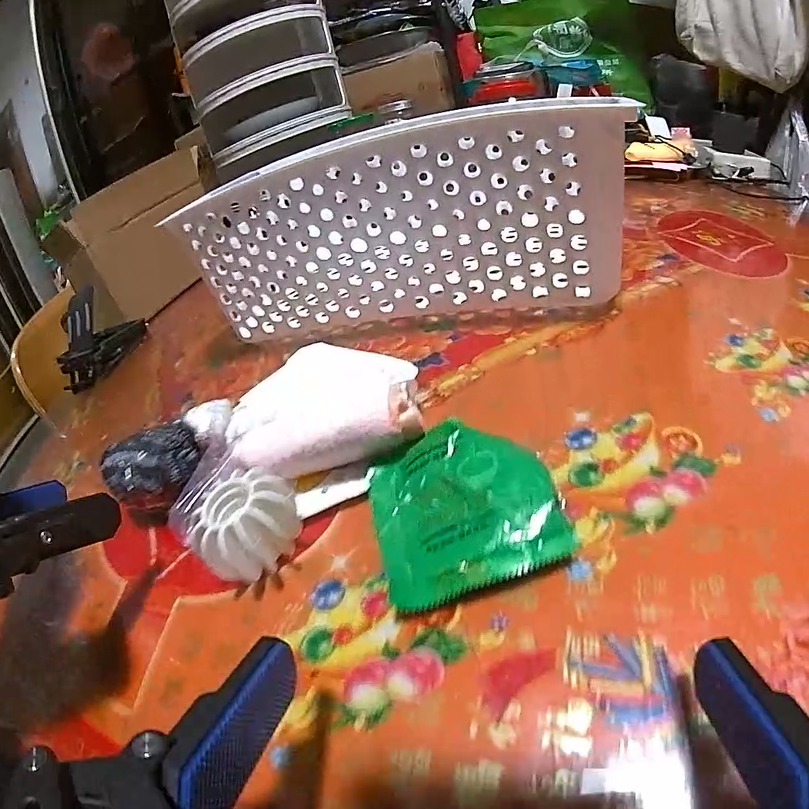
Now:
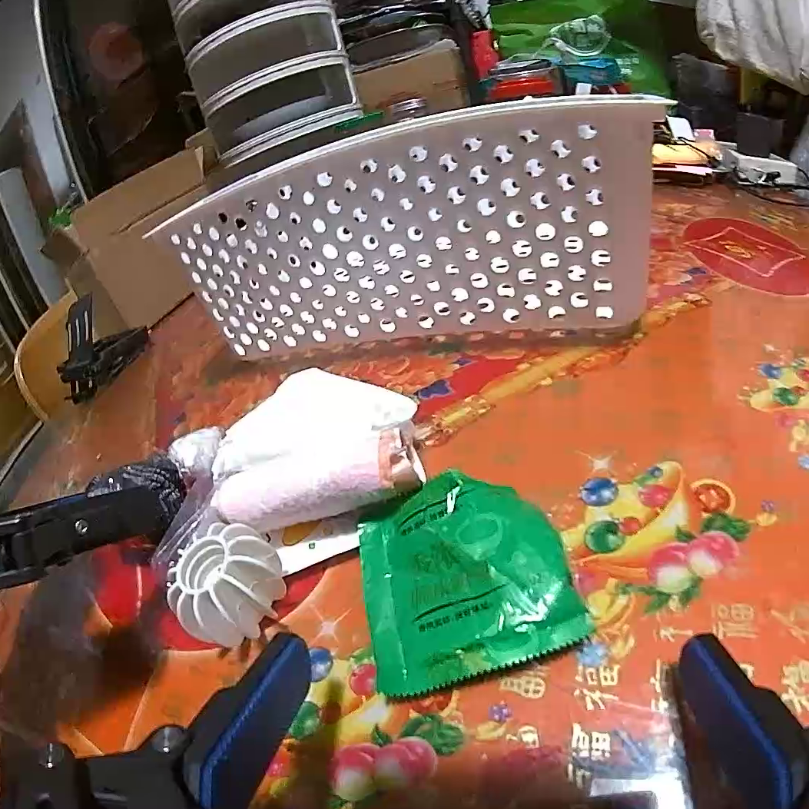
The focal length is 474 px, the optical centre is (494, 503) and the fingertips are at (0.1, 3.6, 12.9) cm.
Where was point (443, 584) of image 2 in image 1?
[447, 511]
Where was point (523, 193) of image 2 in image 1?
[509, 186]
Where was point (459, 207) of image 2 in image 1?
[451, 199]
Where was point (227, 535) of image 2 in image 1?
[250, 476]
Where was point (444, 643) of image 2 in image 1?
[449, 560]
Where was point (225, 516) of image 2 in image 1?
[246, 463]
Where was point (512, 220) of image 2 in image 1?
[499, 210]
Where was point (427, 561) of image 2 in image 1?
[432, 493]
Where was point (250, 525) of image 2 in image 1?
[270, 469]
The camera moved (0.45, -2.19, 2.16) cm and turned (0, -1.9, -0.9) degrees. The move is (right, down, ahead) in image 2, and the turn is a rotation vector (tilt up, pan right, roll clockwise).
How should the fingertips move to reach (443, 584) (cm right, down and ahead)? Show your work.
In image 1: (447, 511)
Lens distortion: small
Without the rotation = (447, 511) rotated by (0, 1.9, 0.9) degrees = (463, 510)
Disparity in y = 510 - 584 = -74 px
Pixels from centre = 510 - 503 = 7 px
Depth = (focal length * move down - pixels from centre * move ahead) / disparity = (474 * (-2.19) - 7 * 2.16) / (-74) = (-1038.06 - 15.12) / (-74) = -1053.18 / (-74) = 14.2 cm
Right of the camera = (x - centre x) * depth / focal length = (443 - 494) * 14.2 / 474 = -1.5 cm
Down from the camera = (y - centre y) * depth / focal length = (584 - 503) * 14.2 / 474 = 2.4 cm
Offset = (right, down, depth) - fingertips = (-1.5, 2.4, 14.2) - (0.1, 3.6, 12.9) = (-1.6, -1.2, 1.3) cm
Would the fingertips close on that exact spot? no
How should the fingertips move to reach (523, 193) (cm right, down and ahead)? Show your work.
In image 1: (509, 186)
Lens distortion: too large to triangulate
Depth by eye ~ 16.6 cm
Right of the camera ~ 1.2 cm
Down from the camera ~ -12.9 cm
Offset = (right, down, depth) - fingertips = (1.2, -12.9, 16.6) - (0.1, 3.6, 12.9) = (1.1, -16.5, 3.7) cm
Would the fingertips close on that exact spot? no
